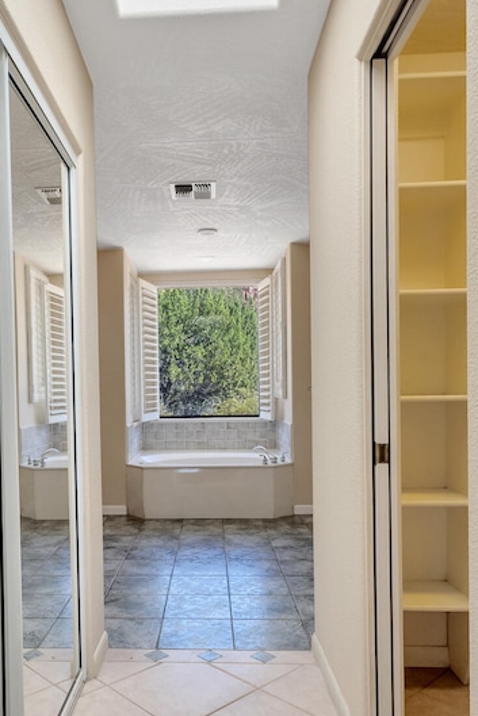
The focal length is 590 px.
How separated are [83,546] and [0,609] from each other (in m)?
0.73

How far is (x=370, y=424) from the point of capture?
1.78 meters

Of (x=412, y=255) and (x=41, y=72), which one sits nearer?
(x=41, y=72)

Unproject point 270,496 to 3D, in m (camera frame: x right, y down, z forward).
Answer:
(0.25, 1.21, 5.13)

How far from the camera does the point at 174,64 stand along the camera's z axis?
7.99 ft

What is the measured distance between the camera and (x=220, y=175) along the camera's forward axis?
12.0ft

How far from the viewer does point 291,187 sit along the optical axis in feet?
12.9

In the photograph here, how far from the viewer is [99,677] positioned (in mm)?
2264

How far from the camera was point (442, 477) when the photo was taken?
250 cm

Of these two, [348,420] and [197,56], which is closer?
[348,420]

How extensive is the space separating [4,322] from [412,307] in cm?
160

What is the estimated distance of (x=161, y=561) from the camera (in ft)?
12.7

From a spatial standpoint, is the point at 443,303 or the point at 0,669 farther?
the point at 443,303

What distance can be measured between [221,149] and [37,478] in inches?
84.1

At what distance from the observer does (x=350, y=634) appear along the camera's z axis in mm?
1919

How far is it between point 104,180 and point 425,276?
2.06 meters

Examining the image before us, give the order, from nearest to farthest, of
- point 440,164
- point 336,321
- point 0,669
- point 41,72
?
point 0,669, point 41,72, point 336,321, point 440,164

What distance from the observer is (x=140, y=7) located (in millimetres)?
2122

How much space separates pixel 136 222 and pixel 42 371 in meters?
2.79

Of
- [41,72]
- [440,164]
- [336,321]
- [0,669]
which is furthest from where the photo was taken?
[440,164]

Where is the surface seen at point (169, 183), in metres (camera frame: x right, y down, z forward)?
(-0.45, -1.08, 3.75)

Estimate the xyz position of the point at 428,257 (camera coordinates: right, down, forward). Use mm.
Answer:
(752, -394, 2526)

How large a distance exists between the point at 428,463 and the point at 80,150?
1878 millimetres
